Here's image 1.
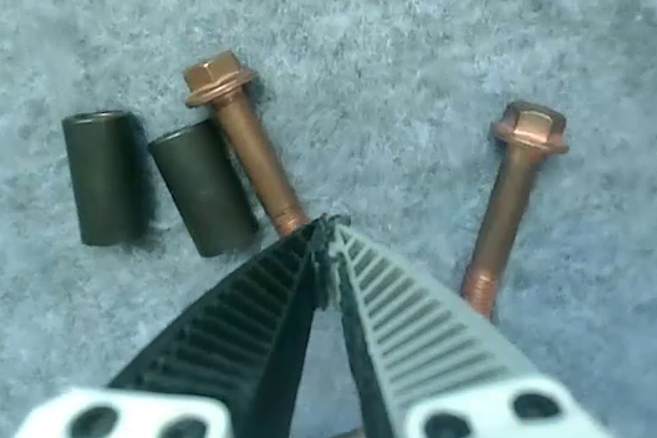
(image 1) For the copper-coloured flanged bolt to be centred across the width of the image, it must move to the right.
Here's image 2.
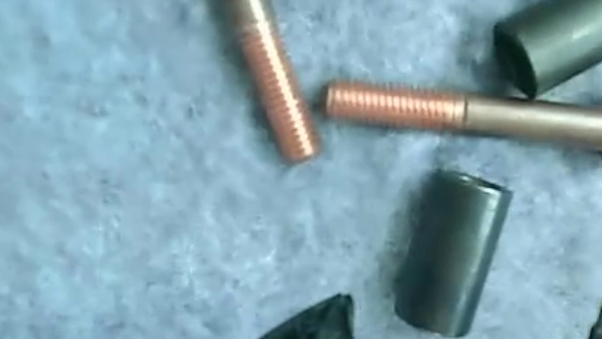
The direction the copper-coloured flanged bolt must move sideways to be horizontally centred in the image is left.
